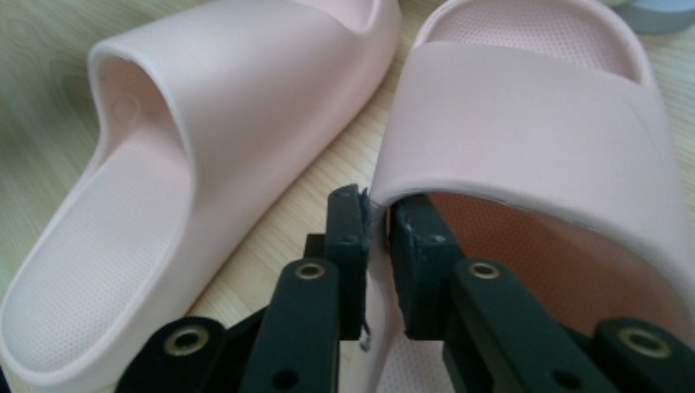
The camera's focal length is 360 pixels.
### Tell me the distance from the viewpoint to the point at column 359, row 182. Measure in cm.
17.8 centimeters

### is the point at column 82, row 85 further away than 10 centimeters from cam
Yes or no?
yes

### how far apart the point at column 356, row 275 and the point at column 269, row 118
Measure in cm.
10.1 centimeters

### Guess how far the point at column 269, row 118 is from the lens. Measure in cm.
15.6 centimeters

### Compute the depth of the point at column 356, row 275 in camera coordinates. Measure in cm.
7.6 centimeters

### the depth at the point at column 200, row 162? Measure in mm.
142 millimeters

